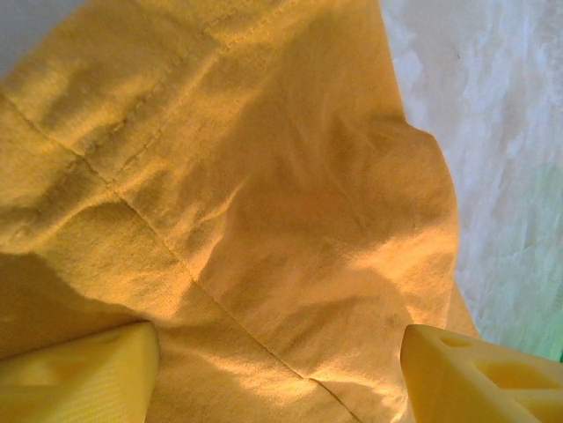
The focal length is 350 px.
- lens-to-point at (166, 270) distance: 9 centimeters.
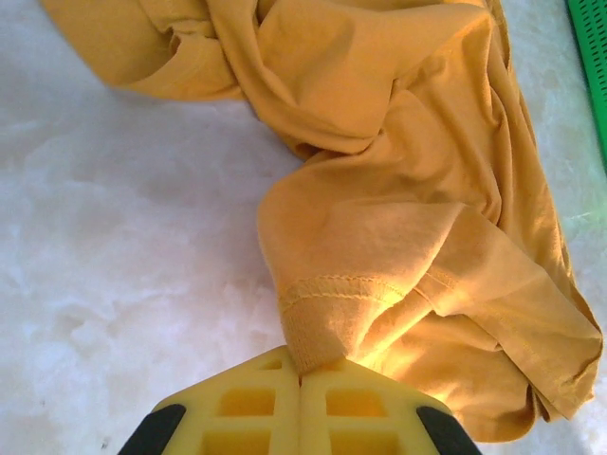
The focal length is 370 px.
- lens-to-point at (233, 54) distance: 24 centimeters.
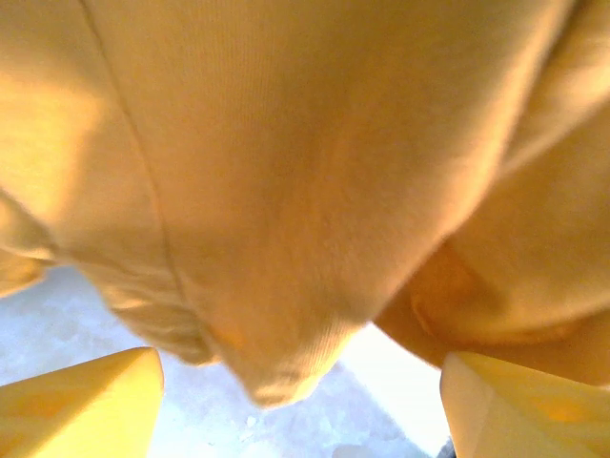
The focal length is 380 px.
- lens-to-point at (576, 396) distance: 7 centimeters.
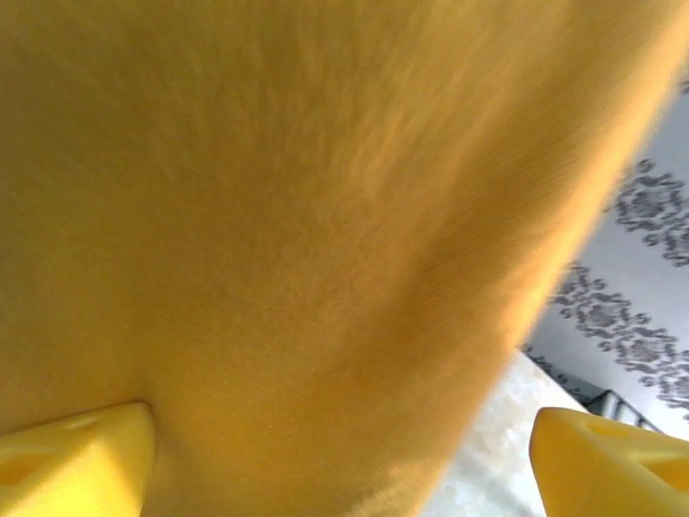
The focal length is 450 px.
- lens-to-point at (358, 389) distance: 9 centimeters.
